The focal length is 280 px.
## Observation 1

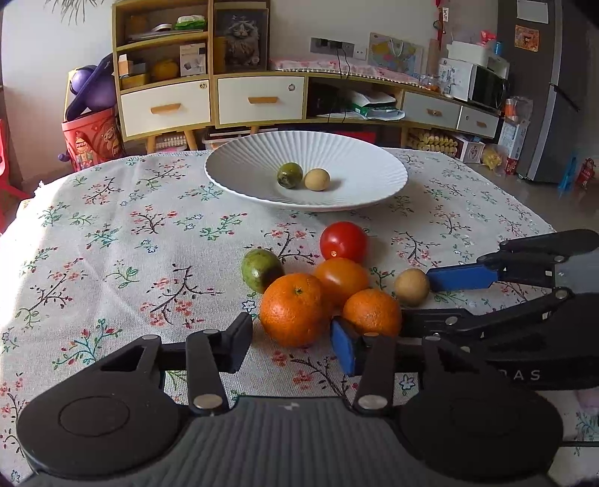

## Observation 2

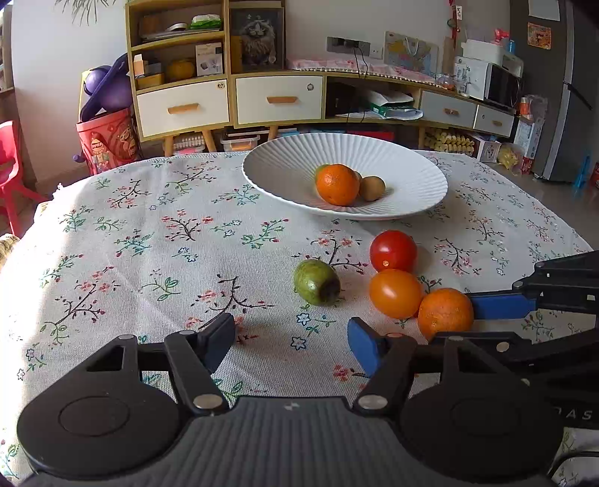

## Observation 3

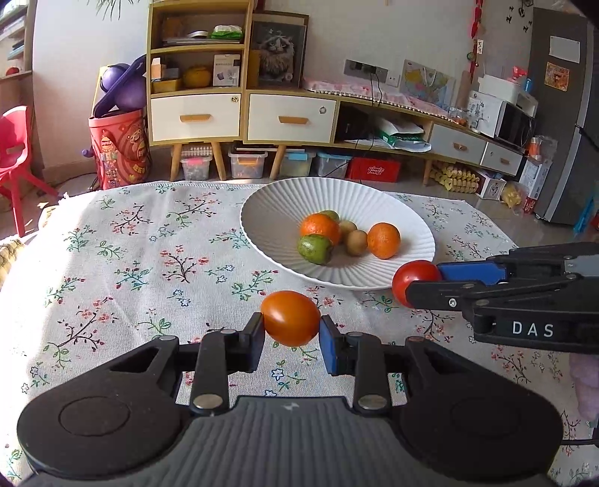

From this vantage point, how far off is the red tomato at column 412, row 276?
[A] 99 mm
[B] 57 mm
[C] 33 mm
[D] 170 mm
D
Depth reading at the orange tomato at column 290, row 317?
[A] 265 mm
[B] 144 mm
B
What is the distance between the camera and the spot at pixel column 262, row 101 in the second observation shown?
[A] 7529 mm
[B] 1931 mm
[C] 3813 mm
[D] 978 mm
D
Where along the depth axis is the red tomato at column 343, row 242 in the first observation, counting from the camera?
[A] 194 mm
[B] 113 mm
A
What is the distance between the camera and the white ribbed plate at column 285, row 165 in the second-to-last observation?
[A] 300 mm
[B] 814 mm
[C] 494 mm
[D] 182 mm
A
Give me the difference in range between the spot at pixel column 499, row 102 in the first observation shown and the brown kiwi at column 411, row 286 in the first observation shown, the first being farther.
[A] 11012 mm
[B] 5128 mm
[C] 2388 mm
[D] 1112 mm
D
